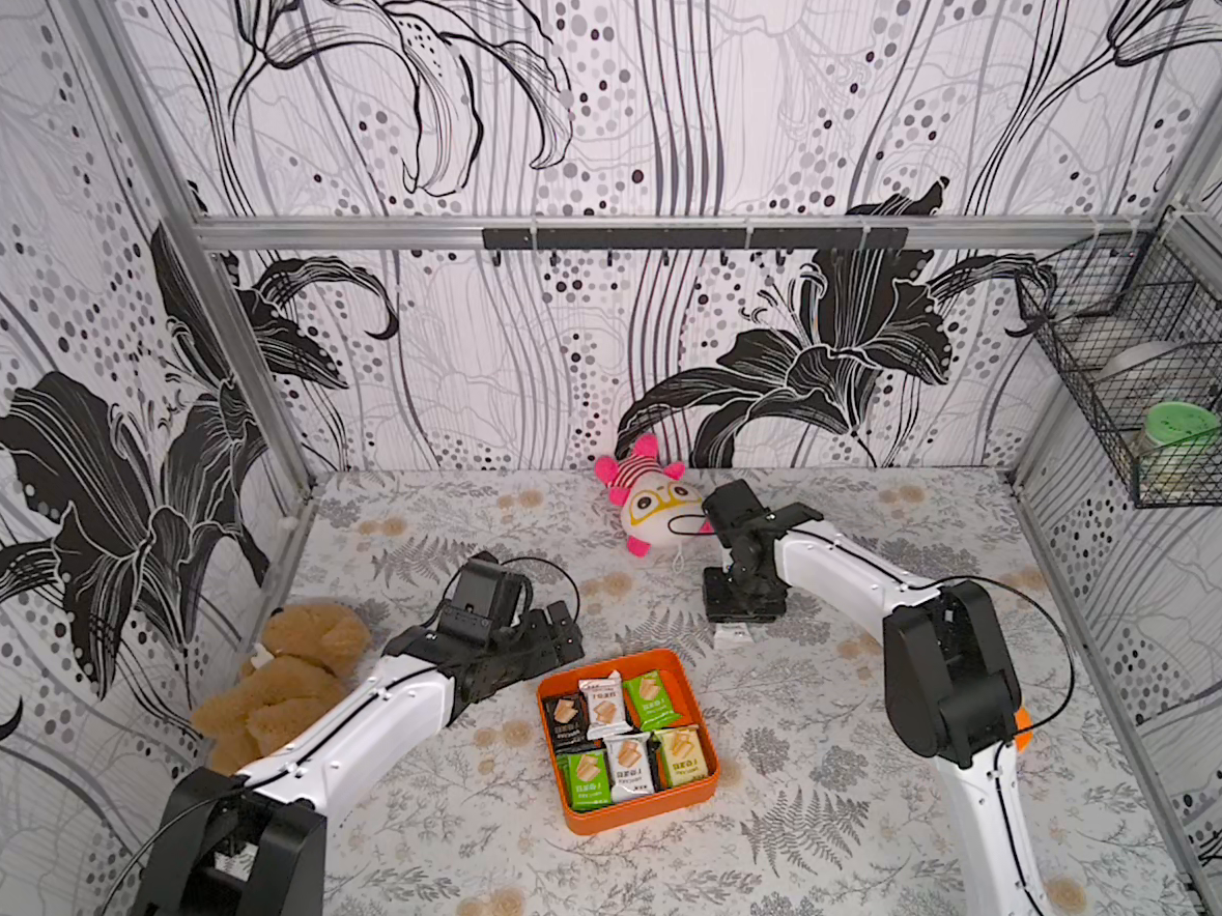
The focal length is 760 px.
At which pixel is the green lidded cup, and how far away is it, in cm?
(1175, 441), 73.2 cm
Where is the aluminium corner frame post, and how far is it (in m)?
(220, 304), 0.995 m
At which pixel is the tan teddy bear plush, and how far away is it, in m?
(309, 647), 0.930 m
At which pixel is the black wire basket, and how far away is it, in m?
(1197, 389), 0.826 m
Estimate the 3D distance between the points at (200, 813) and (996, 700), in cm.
57.8
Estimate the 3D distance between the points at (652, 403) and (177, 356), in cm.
64.4
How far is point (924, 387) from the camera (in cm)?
115.6
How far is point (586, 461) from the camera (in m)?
1.250
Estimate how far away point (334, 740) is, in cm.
51.2
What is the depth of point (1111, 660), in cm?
105.7
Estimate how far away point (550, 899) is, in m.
0.829
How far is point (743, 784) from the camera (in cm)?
91.0
